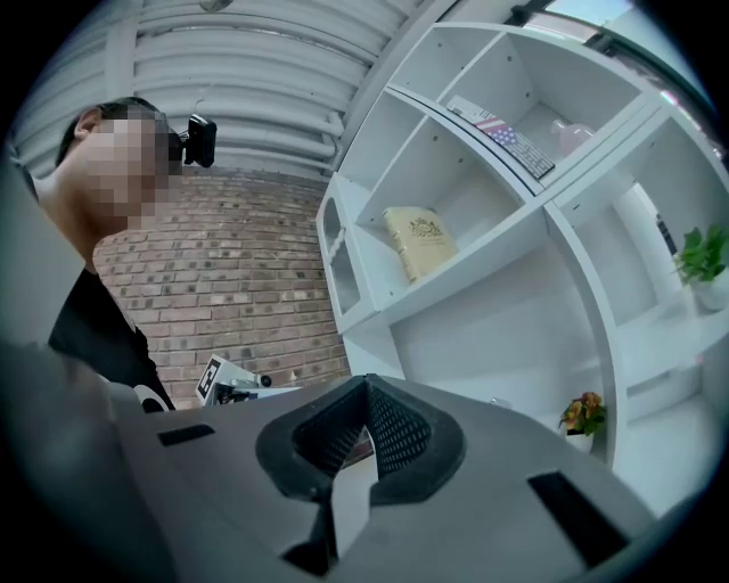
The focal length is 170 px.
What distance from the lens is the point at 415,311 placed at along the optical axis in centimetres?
64.2

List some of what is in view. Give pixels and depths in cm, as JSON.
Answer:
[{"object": "book", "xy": [419, 240], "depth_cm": 40.4}]

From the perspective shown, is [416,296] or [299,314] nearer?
[416,296]

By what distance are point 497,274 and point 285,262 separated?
90.9cm

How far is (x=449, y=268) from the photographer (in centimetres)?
29.3

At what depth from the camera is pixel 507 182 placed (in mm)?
192

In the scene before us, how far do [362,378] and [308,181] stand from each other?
1531 mm

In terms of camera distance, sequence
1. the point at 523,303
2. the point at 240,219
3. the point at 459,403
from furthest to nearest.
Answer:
the point at 240,219 → the point at 523,303 → the point at 459,403

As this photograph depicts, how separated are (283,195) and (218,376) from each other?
4.011 feet

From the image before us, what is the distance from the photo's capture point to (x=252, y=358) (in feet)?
1.935

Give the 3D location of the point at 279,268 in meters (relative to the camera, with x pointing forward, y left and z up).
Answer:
(0.812, 0.434, 0.112)

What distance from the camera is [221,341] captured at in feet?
1.812

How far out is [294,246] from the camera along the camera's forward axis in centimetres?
90.7

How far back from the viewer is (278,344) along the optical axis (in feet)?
2.186

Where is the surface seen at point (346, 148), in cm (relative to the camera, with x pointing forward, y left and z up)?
(118.2, 15.6, 117.1)

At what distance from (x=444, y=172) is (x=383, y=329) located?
666mm

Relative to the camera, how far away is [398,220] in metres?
0.417

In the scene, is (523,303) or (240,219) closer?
(523,303)
